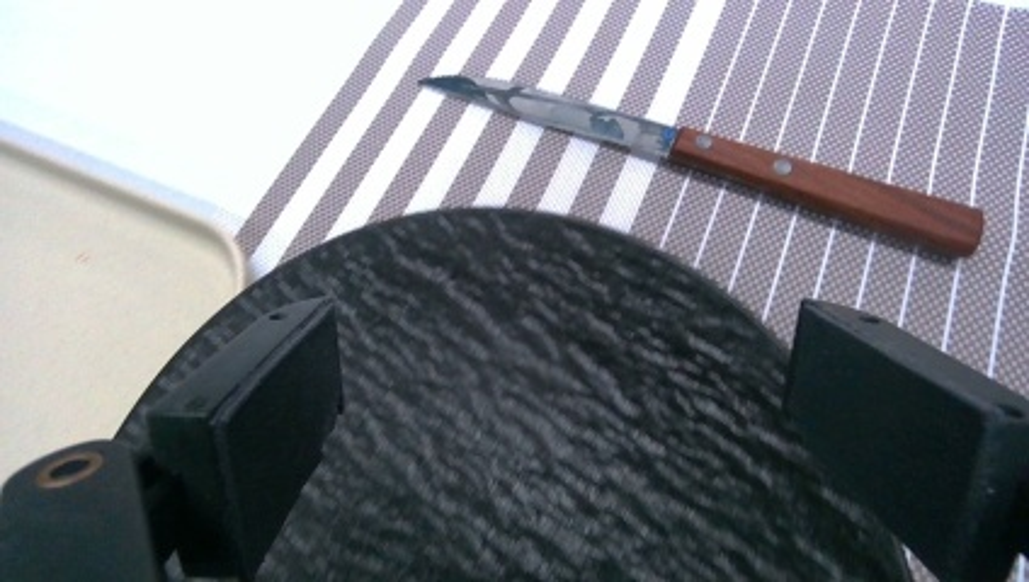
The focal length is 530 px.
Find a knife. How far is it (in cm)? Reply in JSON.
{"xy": [901, 212], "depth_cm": 16.8}
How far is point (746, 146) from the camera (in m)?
0.182
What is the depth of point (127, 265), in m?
0.197
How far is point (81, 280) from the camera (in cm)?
19.7
